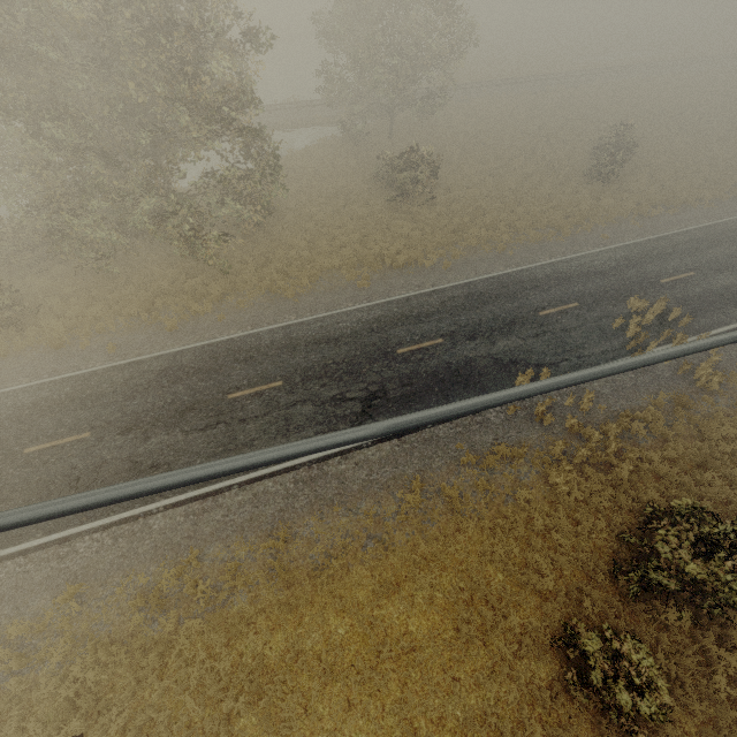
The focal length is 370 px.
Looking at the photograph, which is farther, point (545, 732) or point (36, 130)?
point (36, 130)

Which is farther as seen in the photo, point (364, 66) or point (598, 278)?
point (364, 66)

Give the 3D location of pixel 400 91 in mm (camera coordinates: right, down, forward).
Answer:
(2326, -20339, 27062)

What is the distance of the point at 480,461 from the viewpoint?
1343 cm

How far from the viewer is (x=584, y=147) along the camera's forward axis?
3095cm

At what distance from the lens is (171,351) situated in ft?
55.3

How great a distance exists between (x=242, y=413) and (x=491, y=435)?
31.8 feet

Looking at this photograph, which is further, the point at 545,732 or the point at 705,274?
the point at 705,274

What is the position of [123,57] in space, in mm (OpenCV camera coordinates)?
(-8835, -11247, 13305)

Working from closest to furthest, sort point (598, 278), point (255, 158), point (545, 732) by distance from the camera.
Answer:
point (545, 732)
point (255, 158)
point (598, 278)

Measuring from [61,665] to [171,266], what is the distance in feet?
59.2

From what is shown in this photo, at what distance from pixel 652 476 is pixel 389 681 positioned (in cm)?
1110

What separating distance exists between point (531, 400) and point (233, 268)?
16920mm

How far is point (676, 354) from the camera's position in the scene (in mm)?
1993

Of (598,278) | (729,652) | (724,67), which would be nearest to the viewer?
(729,652)

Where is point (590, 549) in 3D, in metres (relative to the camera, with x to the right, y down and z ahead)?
(7.04, 5.76, 11.70)

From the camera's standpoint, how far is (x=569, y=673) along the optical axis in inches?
352

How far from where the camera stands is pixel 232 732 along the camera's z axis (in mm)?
9180

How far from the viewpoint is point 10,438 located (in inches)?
551

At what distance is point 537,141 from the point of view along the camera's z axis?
31.6 metres

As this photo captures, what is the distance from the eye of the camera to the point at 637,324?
17406 millimetres
